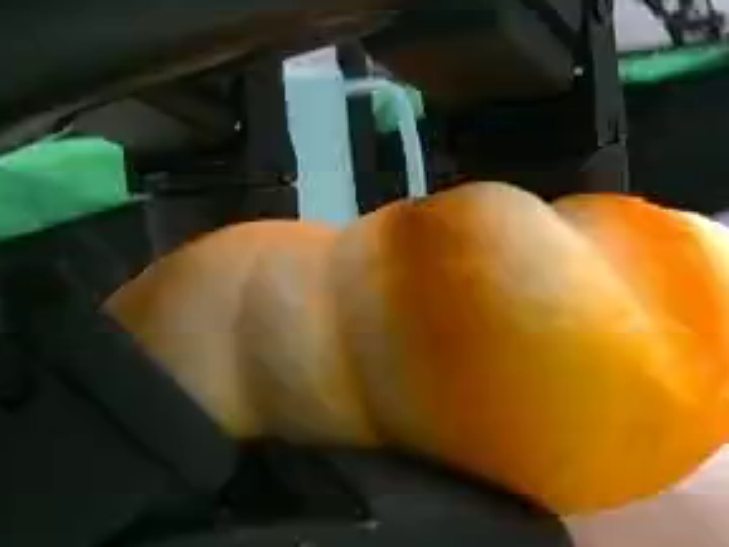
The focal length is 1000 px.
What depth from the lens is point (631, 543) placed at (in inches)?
6.08

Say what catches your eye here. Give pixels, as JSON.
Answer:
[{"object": "roll", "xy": [483, 336]}]

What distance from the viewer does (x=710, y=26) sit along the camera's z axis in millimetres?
1290

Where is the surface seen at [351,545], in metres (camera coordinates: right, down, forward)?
(-0.001, 0.026, 0.096)

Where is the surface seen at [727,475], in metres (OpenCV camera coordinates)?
(0.066, 0.037, 0.174)

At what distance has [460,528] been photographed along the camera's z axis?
103mm

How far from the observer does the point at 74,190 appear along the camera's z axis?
0.861 m

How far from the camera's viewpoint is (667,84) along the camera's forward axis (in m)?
0.847

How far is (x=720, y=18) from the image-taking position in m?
1.317

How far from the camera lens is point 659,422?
0.360 feet

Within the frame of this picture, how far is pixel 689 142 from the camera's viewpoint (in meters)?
0.839
